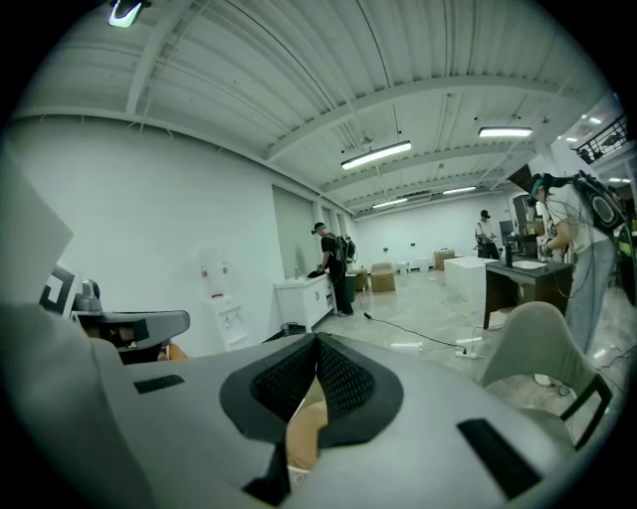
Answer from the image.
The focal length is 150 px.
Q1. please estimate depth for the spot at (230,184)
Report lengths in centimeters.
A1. 171.5 cm, roughly.

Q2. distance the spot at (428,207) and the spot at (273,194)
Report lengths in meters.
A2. approx 5.212 m

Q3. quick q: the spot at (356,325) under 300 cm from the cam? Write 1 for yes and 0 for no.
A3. 1

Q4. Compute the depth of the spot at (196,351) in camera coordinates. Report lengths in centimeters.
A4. It's about 113.0 cm away.

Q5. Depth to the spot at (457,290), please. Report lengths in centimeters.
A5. Around 230.9 cm.

